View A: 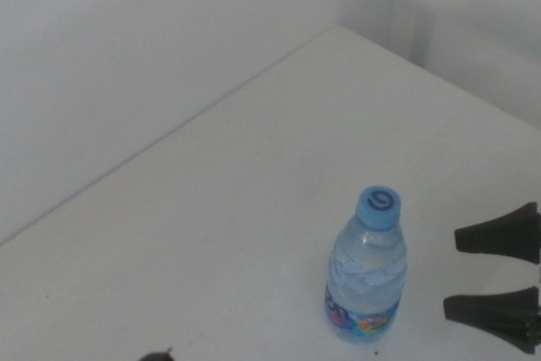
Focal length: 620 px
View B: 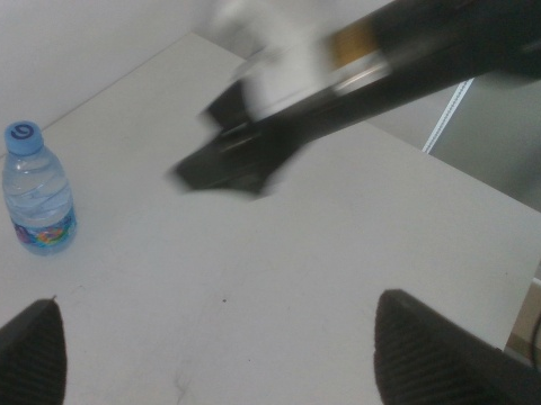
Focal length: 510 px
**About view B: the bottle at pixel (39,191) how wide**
5.9cm

